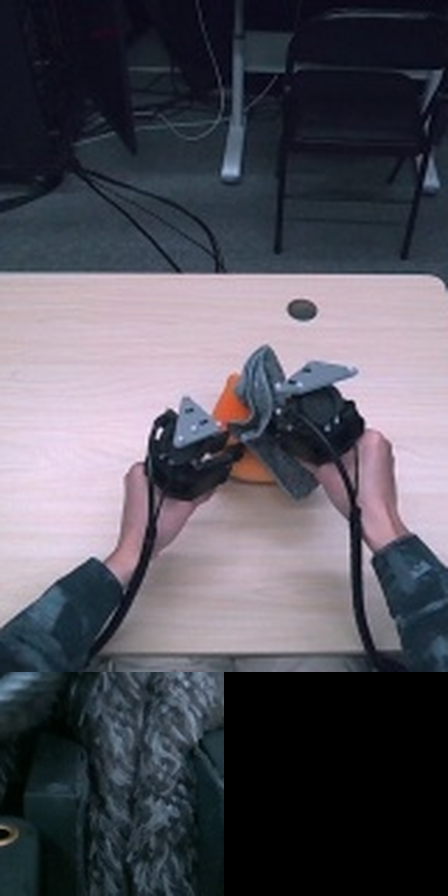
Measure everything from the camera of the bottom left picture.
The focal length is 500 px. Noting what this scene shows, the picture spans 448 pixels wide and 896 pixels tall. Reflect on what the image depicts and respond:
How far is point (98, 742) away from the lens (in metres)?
0.087

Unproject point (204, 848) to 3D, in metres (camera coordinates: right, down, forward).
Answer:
(0.015, 0.010, 0.084)

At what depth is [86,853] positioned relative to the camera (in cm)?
8.4

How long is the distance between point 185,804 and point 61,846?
0.024 m

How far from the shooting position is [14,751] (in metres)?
0.091

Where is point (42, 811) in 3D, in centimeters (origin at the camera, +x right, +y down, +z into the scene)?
(-1.0, 0.4, 7.5)

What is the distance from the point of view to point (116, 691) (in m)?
0.085

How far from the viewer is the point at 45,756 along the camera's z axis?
0.084m

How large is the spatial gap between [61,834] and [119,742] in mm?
20

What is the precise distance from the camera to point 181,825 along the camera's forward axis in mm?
88

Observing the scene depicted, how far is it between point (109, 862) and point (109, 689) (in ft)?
0.097

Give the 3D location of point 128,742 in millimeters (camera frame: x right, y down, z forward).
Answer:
(3, -7, 86)

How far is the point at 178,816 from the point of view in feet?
0.287

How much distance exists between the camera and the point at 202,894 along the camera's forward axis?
8.6 cm

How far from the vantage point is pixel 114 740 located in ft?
0.282
